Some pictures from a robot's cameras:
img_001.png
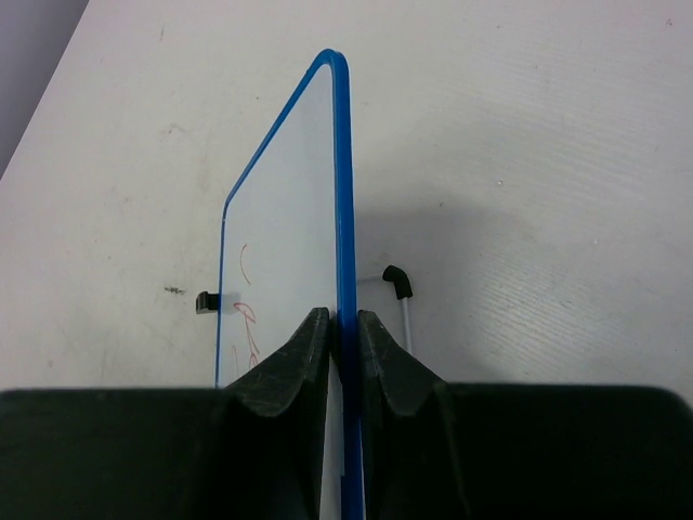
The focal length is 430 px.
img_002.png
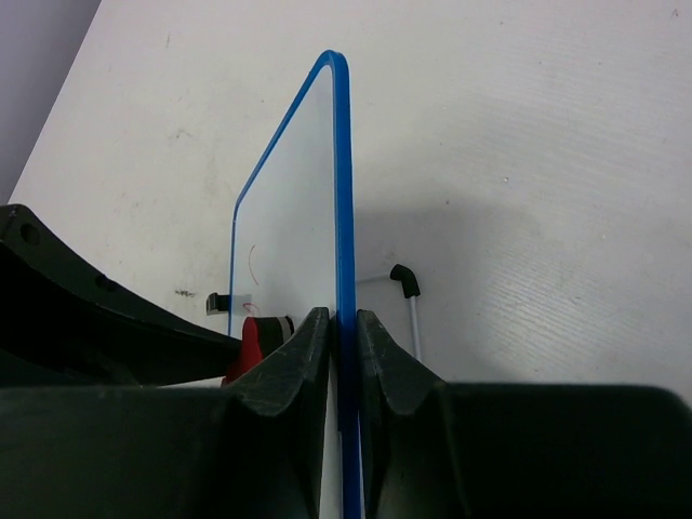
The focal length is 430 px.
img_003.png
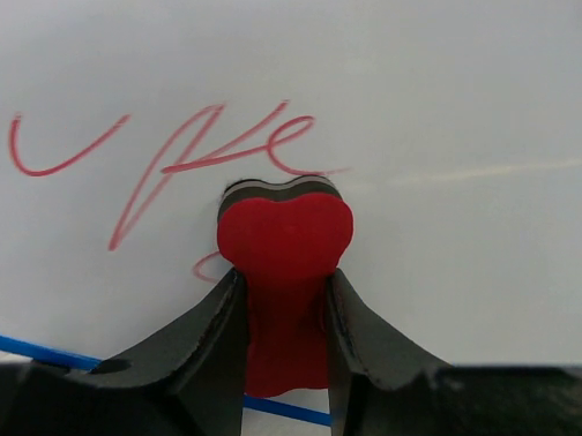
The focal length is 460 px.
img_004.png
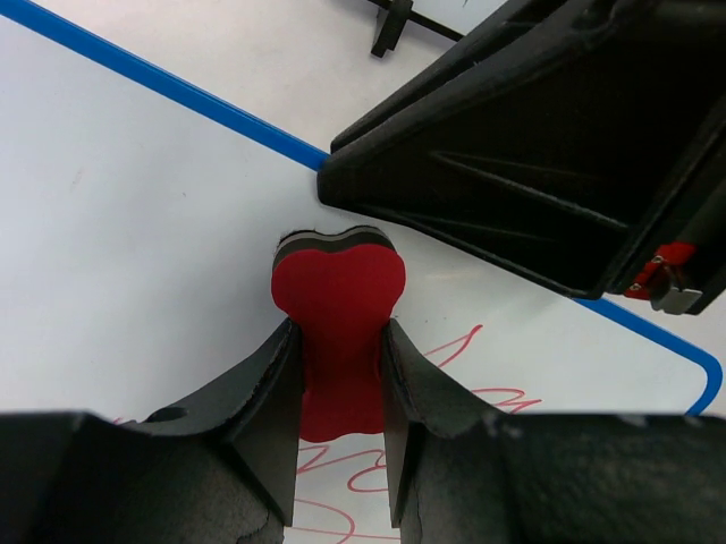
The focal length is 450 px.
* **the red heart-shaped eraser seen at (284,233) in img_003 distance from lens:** 13 centimeters
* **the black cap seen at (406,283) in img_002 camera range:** 28 centimeters
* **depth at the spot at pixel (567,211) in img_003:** 15 centimeters
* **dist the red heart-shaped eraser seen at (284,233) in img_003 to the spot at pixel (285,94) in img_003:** 4 centimeters
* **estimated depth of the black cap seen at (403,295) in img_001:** 28 centimeters
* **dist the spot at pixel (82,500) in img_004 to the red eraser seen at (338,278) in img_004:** 10 centimeters
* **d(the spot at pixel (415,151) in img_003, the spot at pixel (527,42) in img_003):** 5 centimeters
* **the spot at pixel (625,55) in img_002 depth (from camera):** 25 centimeters
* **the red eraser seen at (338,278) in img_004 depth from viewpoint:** 13 centimeters
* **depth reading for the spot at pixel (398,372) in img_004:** 10 centimeters
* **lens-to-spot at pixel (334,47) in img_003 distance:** 13 centimeters
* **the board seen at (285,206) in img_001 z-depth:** 20 centimeters
